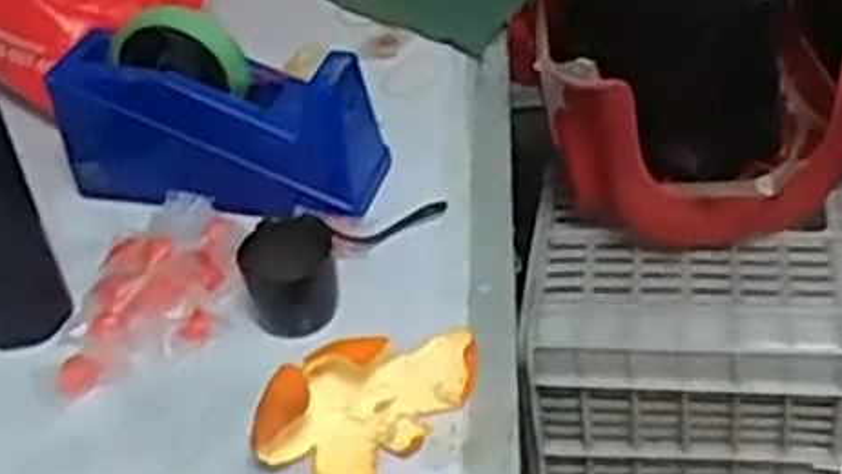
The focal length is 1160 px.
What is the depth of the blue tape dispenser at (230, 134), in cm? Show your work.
Opposite edges: (53, 112), (384, 140)
Real size ≈ 21.3 cm
Size in the image = √((384 − 53)² + (140 − 112)²) = 332 px
Depth = focal length × real size / size in the image = 1160 × 21.3 / 332 = 74.4 cm
